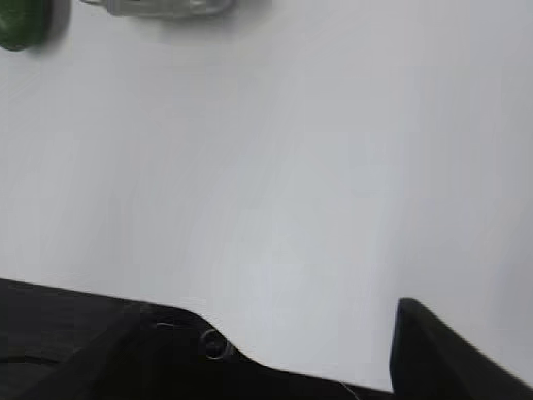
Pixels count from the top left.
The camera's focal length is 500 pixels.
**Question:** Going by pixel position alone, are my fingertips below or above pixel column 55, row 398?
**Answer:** above

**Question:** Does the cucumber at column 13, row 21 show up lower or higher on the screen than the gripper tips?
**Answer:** higher

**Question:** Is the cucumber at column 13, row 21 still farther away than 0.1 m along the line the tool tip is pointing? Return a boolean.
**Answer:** true

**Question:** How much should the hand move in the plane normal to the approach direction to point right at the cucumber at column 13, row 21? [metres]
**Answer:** 0.153 m left, 0.060 m up

